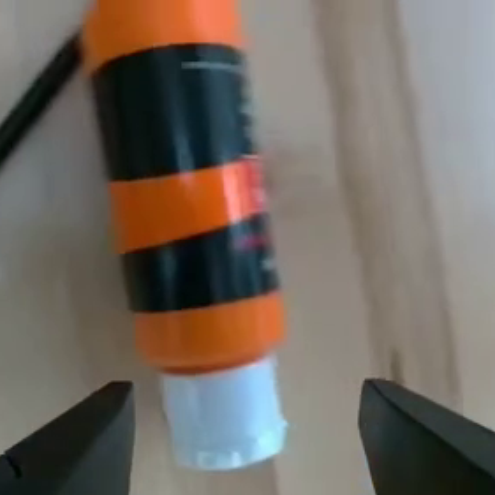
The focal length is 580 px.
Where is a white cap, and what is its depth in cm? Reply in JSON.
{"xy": [219, 404], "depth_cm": 12.5}
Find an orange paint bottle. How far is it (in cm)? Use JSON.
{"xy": [164, 59], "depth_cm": 11.0}
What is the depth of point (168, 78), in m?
0.111
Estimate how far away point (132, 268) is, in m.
0.122
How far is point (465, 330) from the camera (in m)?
0.169
